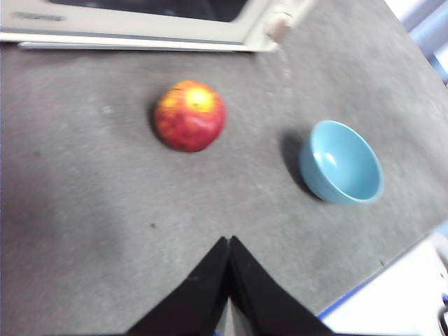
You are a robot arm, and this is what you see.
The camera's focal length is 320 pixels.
In camera coordinates, the blue bowl at (339, 166) has a depth of 482 millimeters.
The width of the blue bowl at (339, 166) is 113 millimeters.
A grasp on the apple at (190, 111) requires a jaw opening of about 79 millimeters.
